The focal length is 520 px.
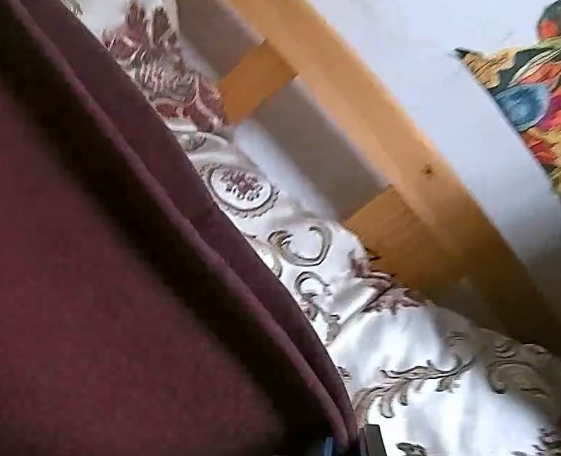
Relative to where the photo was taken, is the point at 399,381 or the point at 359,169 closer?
the point at 399,381

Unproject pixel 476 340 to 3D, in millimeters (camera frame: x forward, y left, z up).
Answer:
(422, -170, -95)

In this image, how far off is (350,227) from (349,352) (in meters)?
0.18

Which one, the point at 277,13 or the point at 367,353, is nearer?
the point at 367,353

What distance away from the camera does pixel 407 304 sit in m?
0.44

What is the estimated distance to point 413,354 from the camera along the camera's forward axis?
15.15 inches

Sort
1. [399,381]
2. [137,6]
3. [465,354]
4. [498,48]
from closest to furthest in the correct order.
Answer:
1. [399,381]
2. [465,354]
3. [137,6]
4. [498,48]

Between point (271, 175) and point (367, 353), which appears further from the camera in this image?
point (271, 175)

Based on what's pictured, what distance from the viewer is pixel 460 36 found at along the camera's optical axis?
520 mm

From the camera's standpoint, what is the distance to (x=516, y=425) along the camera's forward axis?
1.123ft

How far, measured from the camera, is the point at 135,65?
17.90 inches

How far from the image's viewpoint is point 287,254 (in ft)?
1.38

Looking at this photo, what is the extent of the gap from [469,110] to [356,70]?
140mm

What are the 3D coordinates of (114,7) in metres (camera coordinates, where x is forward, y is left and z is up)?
(0.444, 0.158, 0.210)

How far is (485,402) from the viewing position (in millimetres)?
359

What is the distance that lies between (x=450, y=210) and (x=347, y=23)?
231 mm

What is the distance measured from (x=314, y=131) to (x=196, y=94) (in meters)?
0.12

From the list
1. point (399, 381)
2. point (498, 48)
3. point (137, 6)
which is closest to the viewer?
point (399, 381)

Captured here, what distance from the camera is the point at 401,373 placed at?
0.37 metres

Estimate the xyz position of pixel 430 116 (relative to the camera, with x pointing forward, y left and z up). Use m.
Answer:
(0.540, -0.158, 0.124)

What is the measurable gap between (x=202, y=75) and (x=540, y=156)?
0.37m

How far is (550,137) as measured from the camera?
523 mm

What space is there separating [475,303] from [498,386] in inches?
5.56
